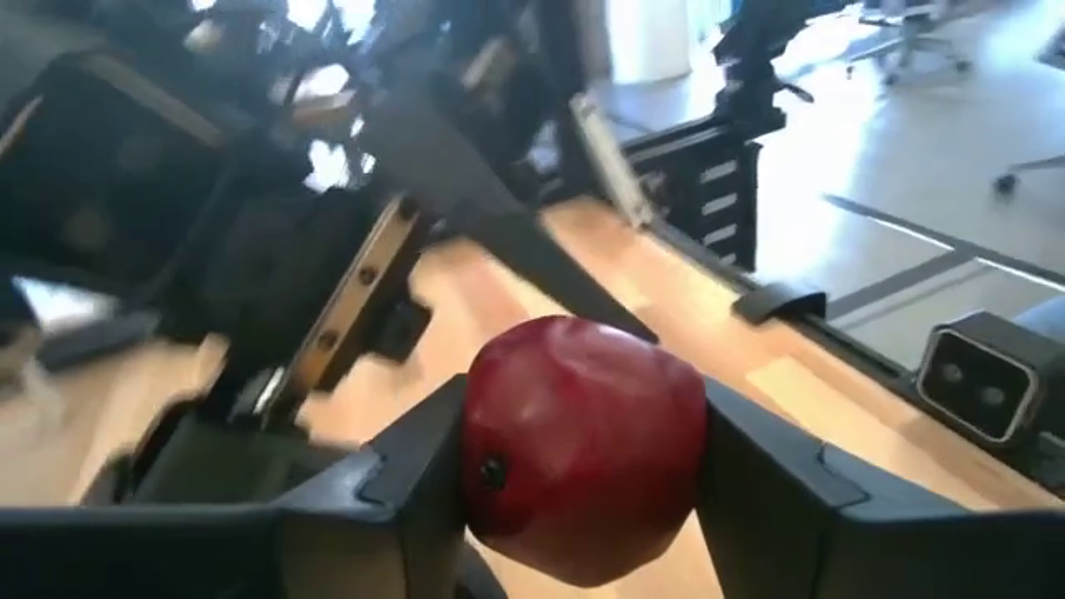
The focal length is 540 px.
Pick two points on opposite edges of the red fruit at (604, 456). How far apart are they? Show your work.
True size ≈ 3.6 cm
Edges: (464, 431), (696, 473)
Size in the image = √((696 - 464)² + (473 - 431)²) = 236 px
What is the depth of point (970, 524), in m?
0.043
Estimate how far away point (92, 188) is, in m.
0.116
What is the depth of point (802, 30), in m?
0.594
